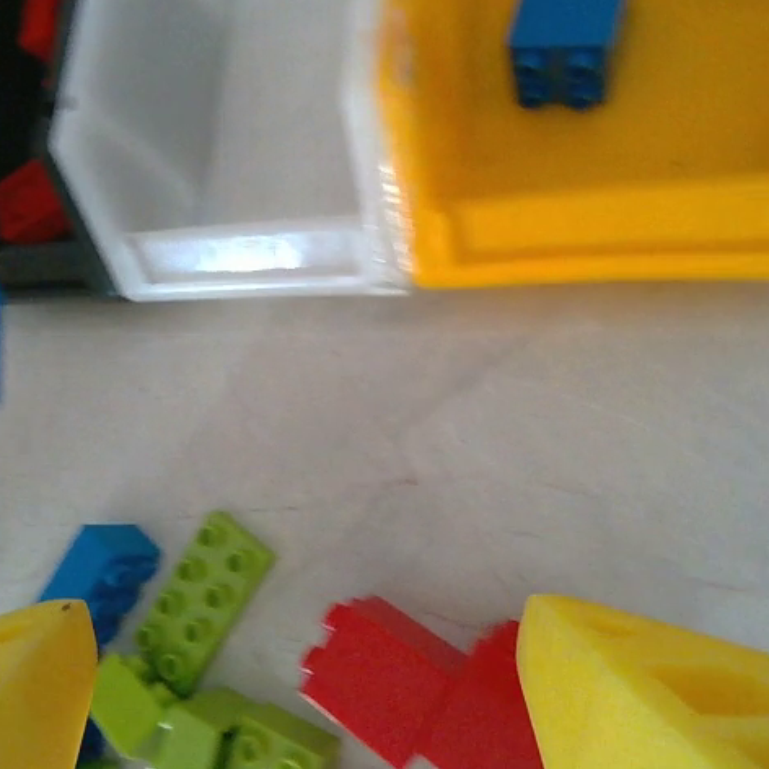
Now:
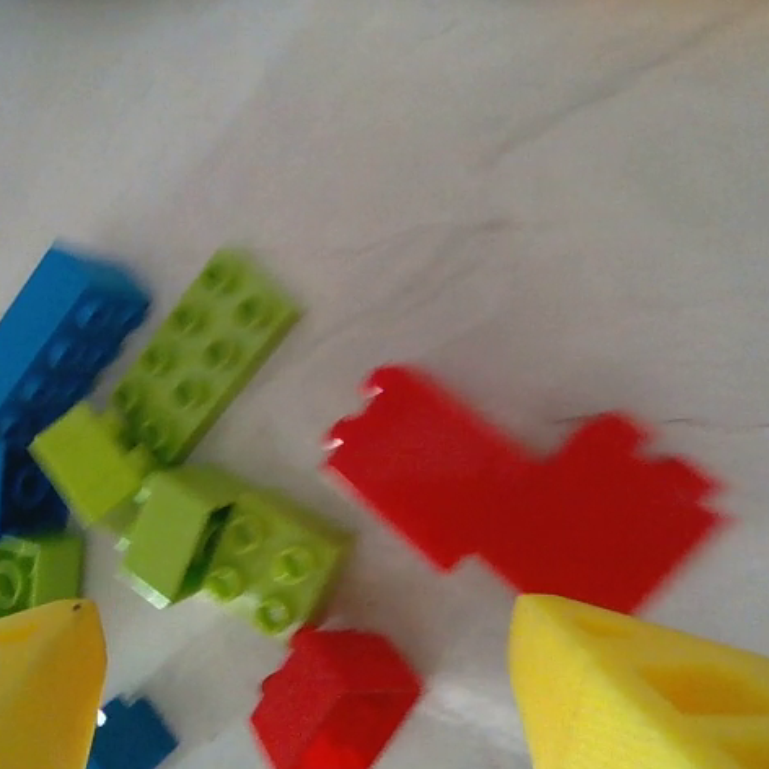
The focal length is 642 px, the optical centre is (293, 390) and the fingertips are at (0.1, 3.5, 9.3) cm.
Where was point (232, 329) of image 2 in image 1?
[224, 576]
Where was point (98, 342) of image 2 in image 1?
[123, 593]
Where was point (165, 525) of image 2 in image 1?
[184, 750]
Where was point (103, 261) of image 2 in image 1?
[121, 524]
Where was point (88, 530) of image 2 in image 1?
[122, 758]
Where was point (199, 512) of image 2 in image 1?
[210, 737]
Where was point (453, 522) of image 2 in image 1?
[400, 731]
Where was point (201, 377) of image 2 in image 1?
[204, 616]
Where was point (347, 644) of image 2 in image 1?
out of view
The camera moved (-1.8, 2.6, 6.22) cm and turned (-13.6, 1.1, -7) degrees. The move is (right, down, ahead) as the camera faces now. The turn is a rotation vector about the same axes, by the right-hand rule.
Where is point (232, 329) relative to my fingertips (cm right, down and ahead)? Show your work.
In image 1: (224, 576)
Lens distortion: small
Corrected for the turn = (224, 576) rotated by (13.6, -1.1, 7) degrees = (202, 409)
Shift in y = 409 - 329 = 80 px
Pixels from centre = 409 - 390 = 19 px
Depth = (focal length * move down - pixels from centre * move ahead) / shift = (642 * 2.6 - 19 * 6.22) / 80 = (1669.2 - 118.18) / 80 = 1551.02 / 80 = 19.4 cm
Right of the camera = (x - centre x) * depth / focal length = (232 - 293) * 19.4 / 642 = -1.8 cm
Down from the camera = (y - centre y) * depth / focal length = (329 - 390) * 19.4 / 642 = -1.8 cm
From the fingertips = (right, down, depth) - fingertips = (-1.8, -1.8, 19.4) - (0.1, 3.5, 9.3) = (-1.9, -5.3, 10.1) cm
Between the fingers? no
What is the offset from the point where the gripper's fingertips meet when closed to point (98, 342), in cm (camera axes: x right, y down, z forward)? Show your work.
In image 1: (123, 593)
Lens distortion: small
Corrected for the turn = (123, 593) rotated by (13.6, -1.1, 7) degrees = (103, 413)
Shift in y = 413 - 342 = 71 px
Pixels from centre = 413 - 390 = 23 px
Depth = (focal length * move down - pixels from centre * move ahead) / shift = (642 * 2.6 - 23 * 6.22) / 71 = (1669.2 - 143.06) / 71 = 1526.14 / 71 = 21.5 cm
Right of the camera = (x - centre x) * depth / focal length = (98 - 293) * 21.5 / 642 = -6.5 cm
Down from the camera = (y - centre y) * depth / focal length = (342 - 390) * 21.5 / 642 = -1.6 cm
From the fingertips = (right, down, depth) - fingertips = (-6.5, -1.6, 21.5) - (0.1, 3.5, 9.3) = (-6.6, -5.1, 12.2) cm
Between the fingers? no
